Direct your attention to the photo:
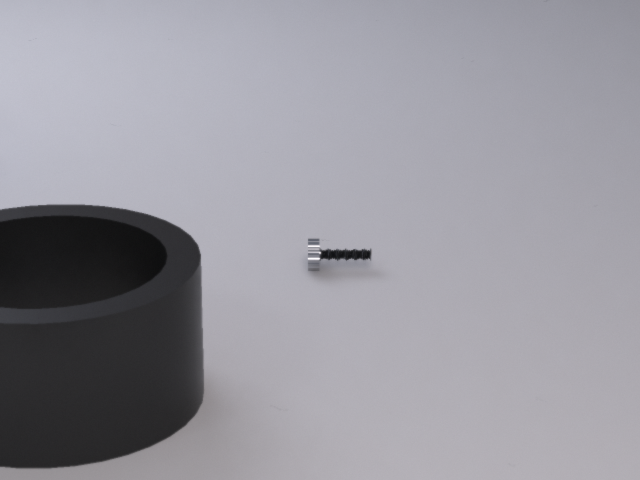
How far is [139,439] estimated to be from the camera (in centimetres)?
57.1

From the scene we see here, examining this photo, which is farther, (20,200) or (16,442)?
(20,200)

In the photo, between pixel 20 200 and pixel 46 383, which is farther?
pixel 20 200

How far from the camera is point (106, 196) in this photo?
775 millimetres

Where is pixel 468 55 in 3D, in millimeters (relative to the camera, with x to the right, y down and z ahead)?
(77, -96, 966)

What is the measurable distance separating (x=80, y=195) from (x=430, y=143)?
0.536 feet

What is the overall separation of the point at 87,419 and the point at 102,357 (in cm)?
2.0

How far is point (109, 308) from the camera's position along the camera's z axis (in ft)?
1.816

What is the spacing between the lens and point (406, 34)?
1002 mm

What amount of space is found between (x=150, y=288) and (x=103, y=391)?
0.035 metres

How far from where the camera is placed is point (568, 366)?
2.057 feet

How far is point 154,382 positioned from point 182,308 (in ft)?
0.079

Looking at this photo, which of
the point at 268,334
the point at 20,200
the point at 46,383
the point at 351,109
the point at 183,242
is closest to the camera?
the point at 46,383

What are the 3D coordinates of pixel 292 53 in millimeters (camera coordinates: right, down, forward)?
(-14, -97, 969)

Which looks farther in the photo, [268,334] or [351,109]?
[351,109]

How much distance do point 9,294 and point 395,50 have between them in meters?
0.392

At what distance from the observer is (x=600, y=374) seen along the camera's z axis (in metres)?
0.621

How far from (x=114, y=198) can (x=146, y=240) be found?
165 millimetres

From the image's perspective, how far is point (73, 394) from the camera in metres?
0.554

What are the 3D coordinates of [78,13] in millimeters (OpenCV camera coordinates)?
(-135, -126, 1041)

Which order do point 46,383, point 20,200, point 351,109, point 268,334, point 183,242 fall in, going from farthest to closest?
point 351,109 > point 20,200 > point 268,334 > point 183,242 > point 46,383

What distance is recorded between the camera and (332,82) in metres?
0.922

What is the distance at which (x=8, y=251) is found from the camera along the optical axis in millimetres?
623
